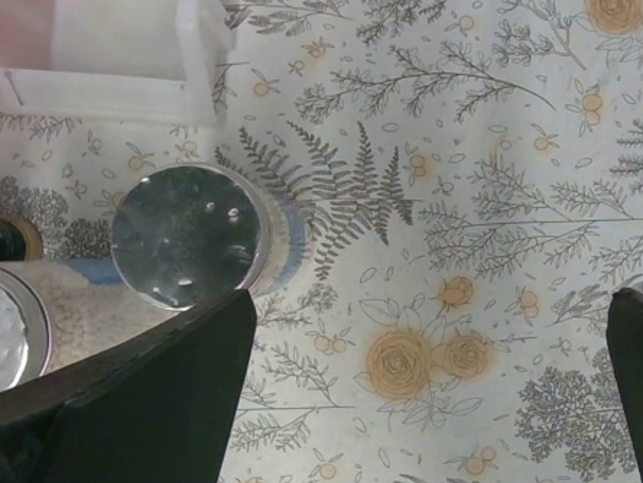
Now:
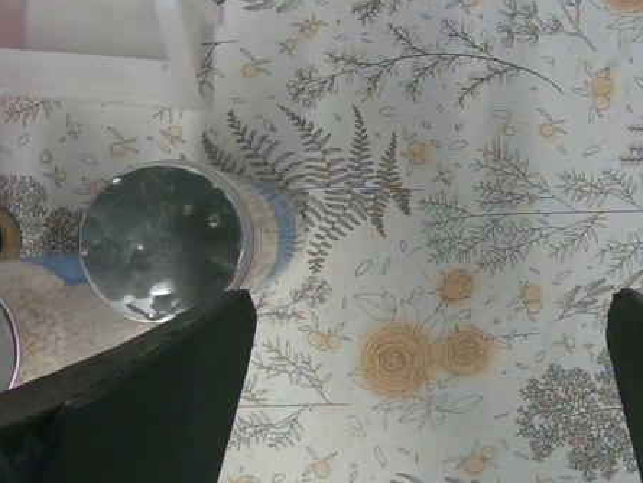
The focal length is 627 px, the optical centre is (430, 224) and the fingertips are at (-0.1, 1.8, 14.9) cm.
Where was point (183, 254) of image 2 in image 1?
[205, 246]
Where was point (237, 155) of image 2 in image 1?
[248, 168]
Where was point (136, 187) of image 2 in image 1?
[163, 185]
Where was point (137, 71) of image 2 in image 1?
[157, 90]
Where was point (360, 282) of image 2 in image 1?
[365, 289]
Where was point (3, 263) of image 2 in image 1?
[33, 262]
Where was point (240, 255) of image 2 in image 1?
[257, 249]
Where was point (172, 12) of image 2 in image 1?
[192, 35]
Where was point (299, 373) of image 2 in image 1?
[306, 377]
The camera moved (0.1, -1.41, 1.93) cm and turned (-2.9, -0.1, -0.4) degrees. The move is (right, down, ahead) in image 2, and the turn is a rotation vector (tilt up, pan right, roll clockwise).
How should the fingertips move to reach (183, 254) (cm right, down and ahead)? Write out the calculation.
In image 1: (205, 246)
Lens distortion: small
Corrected for the turn = (205, 246) rotated by (2.9, 0.1, 0.4) degrees = (206, 213)
Disparity in y = 213 - 254 = -41 px
Pixels from centre = 213 - 224 = -11 px
Depth = (focal length * move down - pixels from centre * move ahead) / disparity = (627 * (-1.41) - (-11) * 1.93) / (-41) = (-884.07 - (-21.23)) / (-41) = -862.84 / (-41) = 21.0 cm
Right of the camera = (x - centre x) * depth / focal length = (183 - 430) * 21.0 / 627 = -8.3 cm
Down from the camera = (y - centre y) * depth / focal length = (254 - 224) * 21.0 / 627 = 1.0 cm
From the fingertips = (right, down, depth) - fingertips = (-8.3, 1.0, 21.0) - (-0.1, 1.8, 14.9) = (-8.2, -0.8, 6.1) cm
Is that point where the fingertips would close? no
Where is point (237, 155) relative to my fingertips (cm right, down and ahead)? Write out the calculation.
In image 1: (248, 168)
Lens distortion: small
Corrected for the turn = (248, 168) rotated by (2.9, 0.1, 0.4) degrees = (249, 135)
Disparity in y = 135 - 155 = -20 px
Pixels from centre = 135 - 224 = -89 px
Depth = (focal length * move down - pixels from centre * move ahead) / disparity = (627 * (-1.41) - (-89) * 1.93) / (-20) = (-884.07 - (-171.77)) / (-20) = -712.3 / (-20) = 35.6 cm
Right of the camera = (x - centre x) * depth / focal length = (237 - 430) * 35.6 / 627 = -11.0 cm
Down from the camera = (y - centre y) * depth / focal length = (155 - 224) * 35.6 / 627 = -3.9 cm
From the fingertips = (right, down, depth) - fingertips = (-11.0, -3.9, 35.6) - (-0.1, 1.8, 14.9) = (-10.9, -5.7, 20.7) cm
Is that point where the fingertips would close? no
